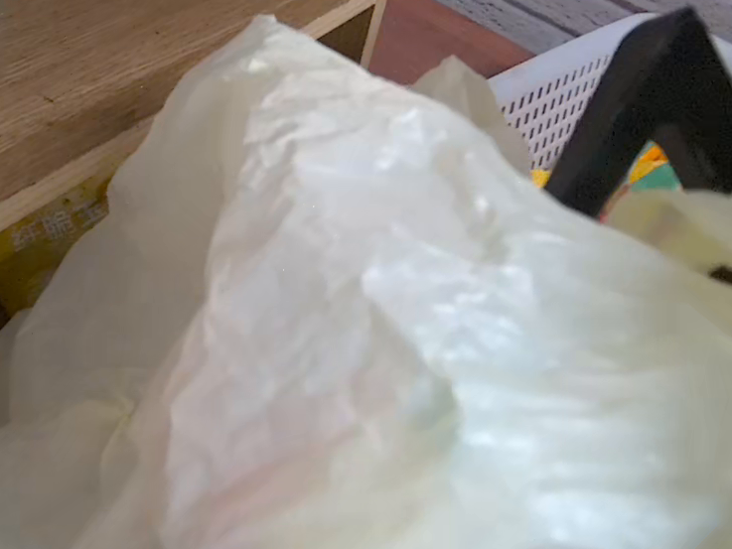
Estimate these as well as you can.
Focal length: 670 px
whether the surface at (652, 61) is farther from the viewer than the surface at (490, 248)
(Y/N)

Y.

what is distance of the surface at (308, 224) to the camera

7.7 cm.

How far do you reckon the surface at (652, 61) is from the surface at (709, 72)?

1.2 cm.

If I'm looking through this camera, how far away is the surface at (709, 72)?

14.3 cm.

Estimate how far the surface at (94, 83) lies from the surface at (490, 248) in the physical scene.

20.3 cm.

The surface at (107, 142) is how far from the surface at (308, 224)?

16.7 cm.

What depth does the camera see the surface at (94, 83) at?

23.3 cm.

